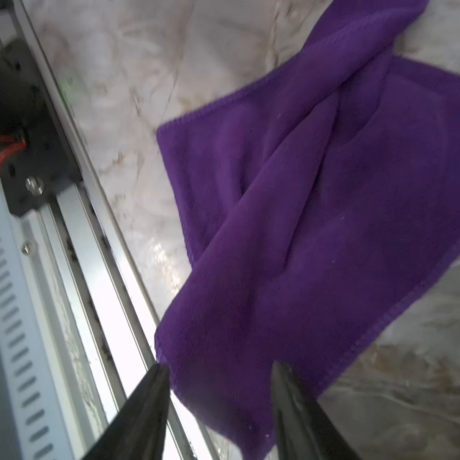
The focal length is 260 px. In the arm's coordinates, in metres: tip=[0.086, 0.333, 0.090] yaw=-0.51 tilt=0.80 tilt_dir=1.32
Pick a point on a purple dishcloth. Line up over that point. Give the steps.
Purple dishcloth: pixel (340, 174)
Where the gripper would land: (250, 351)
Offset right in the image ≈ 0.063 m
Offset up in the image ≈ 0.103 m
Image right, in the arm's axes = (cos(yaw), sin(yaw)) = (cos(-0.51), sin(-0.51)) = (0.873, -0.488)
Image up, in the arm's axes = (-sin(yaw), cos(yaw)) = (0.488, 0.873)
Move = offset right × image right + offset up × image up = 0.063 × (0.873, -0.488) + 0.103 × (0.488, 0.873) = (0.105, 0.059) m
New position = tip + move = (0.086, 0.333) + (0.105, 0.059) = (0.191, 0.392) m
Length of the move = √(0.105² + 0.059²) = 0.120 m
Lined up already (within 0.02 m)? 0.120 ≥ 0.02, so no
